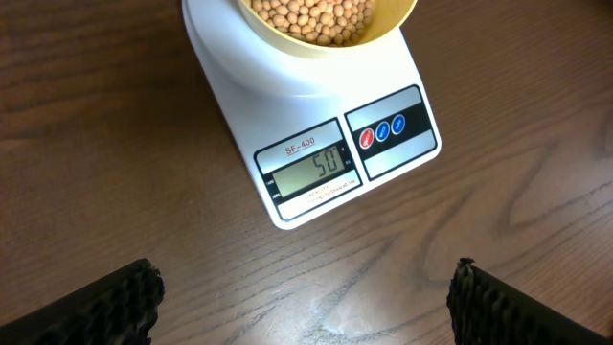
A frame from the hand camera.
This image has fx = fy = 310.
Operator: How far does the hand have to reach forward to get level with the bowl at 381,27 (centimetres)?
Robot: 13.3 centimetres.
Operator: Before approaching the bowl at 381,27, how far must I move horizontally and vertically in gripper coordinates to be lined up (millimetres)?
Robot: 43 millimetres to the right, then 69 millimetres up.
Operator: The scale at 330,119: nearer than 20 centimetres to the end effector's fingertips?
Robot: Yep.
